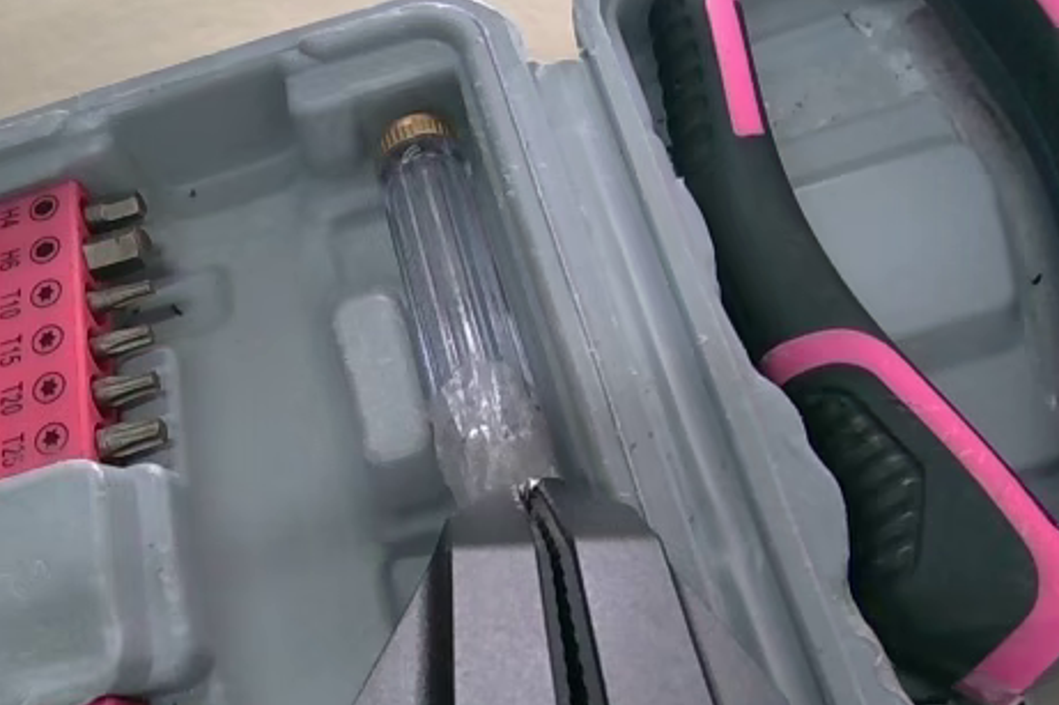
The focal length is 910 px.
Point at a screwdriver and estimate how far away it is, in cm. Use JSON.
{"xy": [970, 582], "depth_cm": 9.0}
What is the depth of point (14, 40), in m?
0.171
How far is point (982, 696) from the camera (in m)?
0.090
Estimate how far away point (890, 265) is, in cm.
11.3
